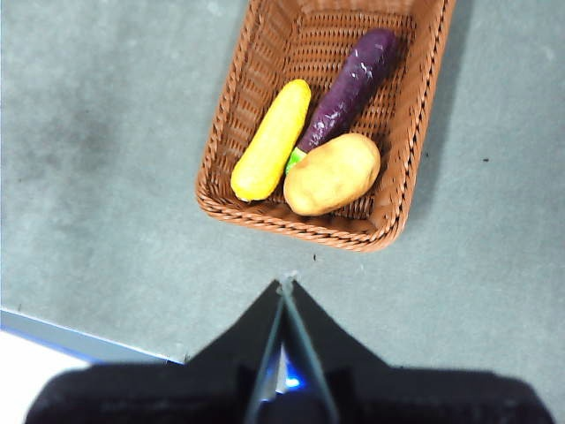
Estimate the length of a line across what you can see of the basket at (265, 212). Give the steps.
Physical span ~ 19.5 cm
Edge pixels: (223, 85), (425, 130)
Span in pixels = sqrt((425 - 223)**2 + (130 - 85)**2) = 207 px
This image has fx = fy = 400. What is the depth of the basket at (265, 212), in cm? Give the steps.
Depth = focal length * physical span / span in pixels = 400 * 19.5 / 207 = 37.7 cm
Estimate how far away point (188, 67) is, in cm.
47.8
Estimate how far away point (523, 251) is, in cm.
35.4
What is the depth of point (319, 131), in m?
0.375
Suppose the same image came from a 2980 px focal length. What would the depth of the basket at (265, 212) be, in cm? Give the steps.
Depth = focal length * physical span / span in pixels = 2980 * 19.5 / 207 = 280.7 cm
